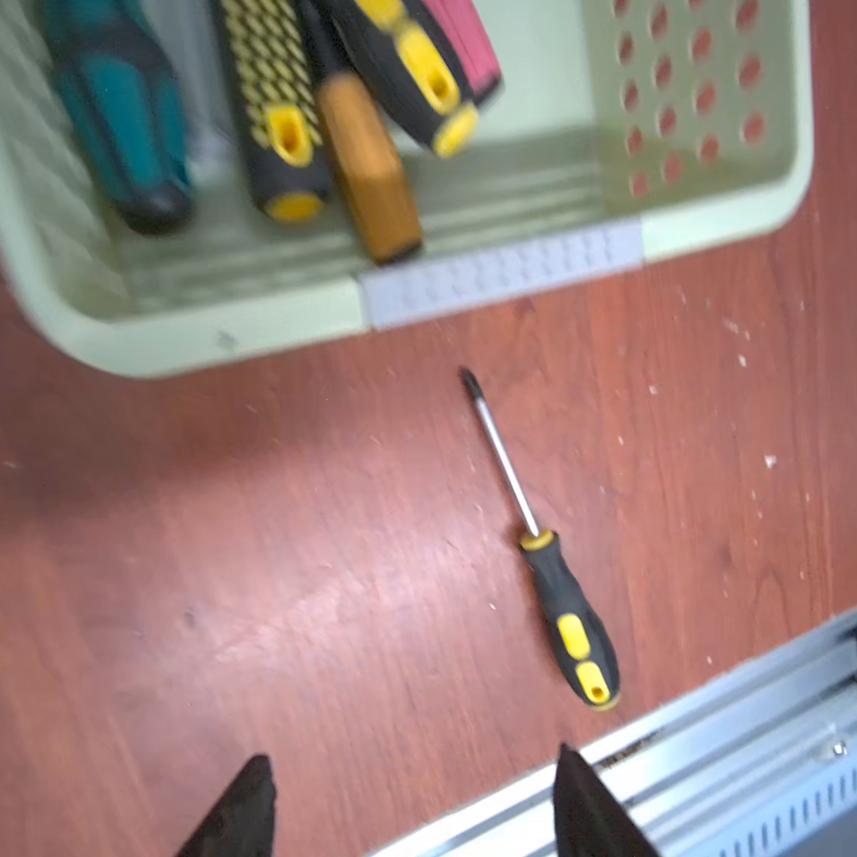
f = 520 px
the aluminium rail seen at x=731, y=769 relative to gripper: 18 cm to the right; 19 cm down; 13 cm forward
